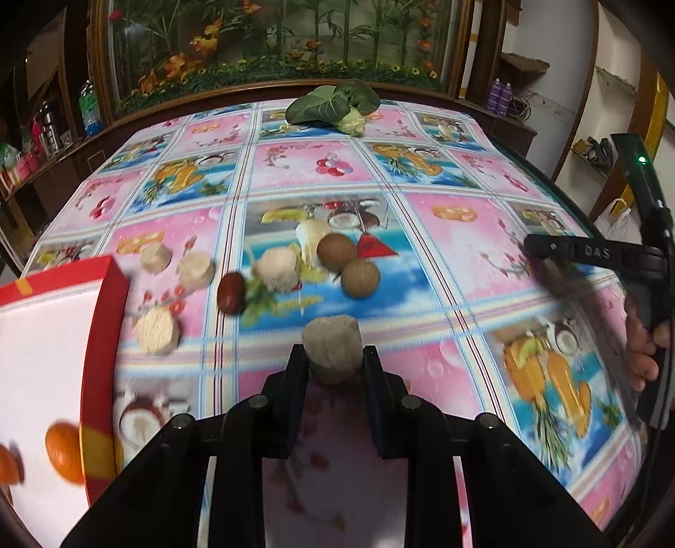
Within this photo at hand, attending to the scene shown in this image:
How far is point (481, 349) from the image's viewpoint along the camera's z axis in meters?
0.136

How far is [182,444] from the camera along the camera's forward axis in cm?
5.4

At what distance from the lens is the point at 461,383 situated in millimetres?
123

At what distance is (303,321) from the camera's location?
0.143m

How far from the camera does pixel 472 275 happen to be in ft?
0.570

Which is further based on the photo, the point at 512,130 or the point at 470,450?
the point at 512,130

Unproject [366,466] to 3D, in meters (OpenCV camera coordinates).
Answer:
(0.014, 0.081, 0.096)

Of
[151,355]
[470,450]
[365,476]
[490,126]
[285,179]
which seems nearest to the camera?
[470,450]

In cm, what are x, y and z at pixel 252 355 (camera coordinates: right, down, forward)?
(-4.3, 3.6, 12.7)

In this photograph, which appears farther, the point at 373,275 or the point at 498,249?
the point at 498,249

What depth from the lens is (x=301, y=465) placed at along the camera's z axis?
3.74 inches

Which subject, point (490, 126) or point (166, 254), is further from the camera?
point (490, 126)

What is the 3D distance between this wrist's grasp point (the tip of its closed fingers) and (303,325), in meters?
0.024

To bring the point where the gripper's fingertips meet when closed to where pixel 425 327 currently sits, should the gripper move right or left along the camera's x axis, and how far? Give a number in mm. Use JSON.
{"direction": "right", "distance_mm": 53}

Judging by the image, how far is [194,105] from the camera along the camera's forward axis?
31.89 inches

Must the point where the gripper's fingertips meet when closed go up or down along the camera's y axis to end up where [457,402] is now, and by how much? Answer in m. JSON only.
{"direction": "down", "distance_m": 0.027}

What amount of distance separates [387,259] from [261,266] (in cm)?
8.5

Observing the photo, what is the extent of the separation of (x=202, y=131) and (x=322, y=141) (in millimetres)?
220

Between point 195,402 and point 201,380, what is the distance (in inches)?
0.51

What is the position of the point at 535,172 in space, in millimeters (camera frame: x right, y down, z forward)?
(390, -220, 360)

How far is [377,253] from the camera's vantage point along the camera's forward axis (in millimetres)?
180

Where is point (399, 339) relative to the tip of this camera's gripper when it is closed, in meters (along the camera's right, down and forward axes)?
(0.036, -0.005, 0.009)

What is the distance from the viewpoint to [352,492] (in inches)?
3.44

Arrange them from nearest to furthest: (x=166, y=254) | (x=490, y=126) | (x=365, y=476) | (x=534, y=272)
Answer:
(x=365, y=476)
(x=166, y=254)
(x=534, y=272)
(x=490, y=126)

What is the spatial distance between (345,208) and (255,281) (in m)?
0.100

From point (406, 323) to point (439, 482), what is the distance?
0.349 ft

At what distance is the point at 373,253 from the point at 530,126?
1.707 m
